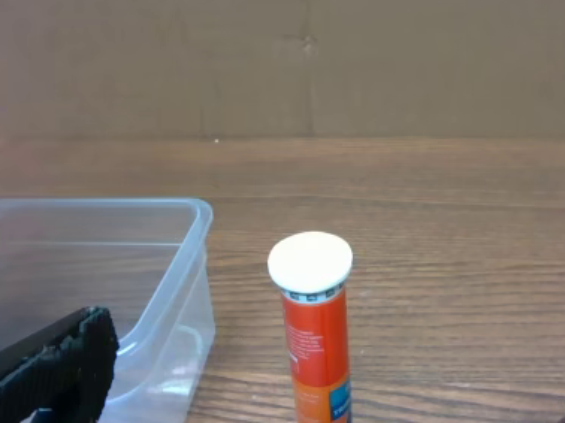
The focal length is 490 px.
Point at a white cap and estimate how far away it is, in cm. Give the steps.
Position in the image: (310, 257)
Opposite edges: (268, 263), (352, 263)
Apparent size = 352 - 268 = 84 px
Real size ~ 3.4 cm
Distance from the camera = focal length * real size / apparent size = 490 * 3.4 / 84 = 19.8 cm
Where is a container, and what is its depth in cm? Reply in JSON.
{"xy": [81, 251], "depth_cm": 34.0}
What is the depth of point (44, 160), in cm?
62.0
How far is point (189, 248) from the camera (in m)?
0.267
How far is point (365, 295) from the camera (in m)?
0.371
